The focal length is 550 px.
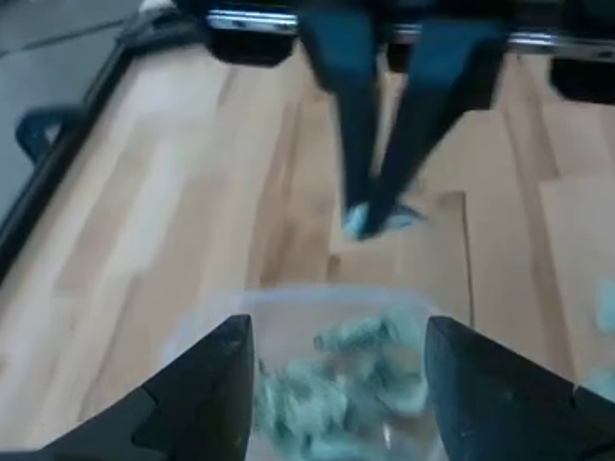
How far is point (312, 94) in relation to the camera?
1.557ft

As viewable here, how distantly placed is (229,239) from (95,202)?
0.151 metres

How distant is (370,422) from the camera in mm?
263

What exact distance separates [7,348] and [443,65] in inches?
13.71

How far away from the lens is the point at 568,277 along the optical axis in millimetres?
292

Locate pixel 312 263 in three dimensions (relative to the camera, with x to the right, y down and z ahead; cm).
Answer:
(0.3, 2.1, 35.0)

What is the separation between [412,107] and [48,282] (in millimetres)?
332

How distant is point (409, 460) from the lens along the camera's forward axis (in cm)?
25.0

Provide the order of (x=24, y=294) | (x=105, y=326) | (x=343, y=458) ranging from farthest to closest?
(x=24, y=294)
(x=105, y=326)
(x=343, y=458)

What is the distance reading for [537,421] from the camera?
6.7 centimetres

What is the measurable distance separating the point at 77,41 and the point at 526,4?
334.3cm

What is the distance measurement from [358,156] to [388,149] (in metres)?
0.011

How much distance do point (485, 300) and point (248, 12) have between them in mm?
189

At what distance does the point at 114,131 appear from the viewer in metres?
0.532

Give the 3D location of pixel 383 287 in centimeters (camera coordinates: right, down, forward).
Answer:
(4.4, 3.3, 32.2)

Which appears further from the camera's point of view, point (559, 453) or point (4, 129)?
point (4, 129)

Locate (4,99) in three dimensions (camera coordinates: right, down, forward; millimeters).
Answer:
(-1601, -693, 2849)

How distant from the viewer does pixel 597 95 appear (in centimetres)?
21.5

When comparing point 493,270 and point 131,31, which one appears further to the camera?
point 131,31

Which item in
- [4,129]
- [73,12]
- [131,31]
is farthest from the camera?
[73,12]

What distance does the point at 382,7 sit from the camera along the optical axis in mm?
204

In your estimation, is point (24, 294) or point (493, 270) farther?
point (24, 294)

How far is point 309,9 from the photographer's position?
20.1 centimetres
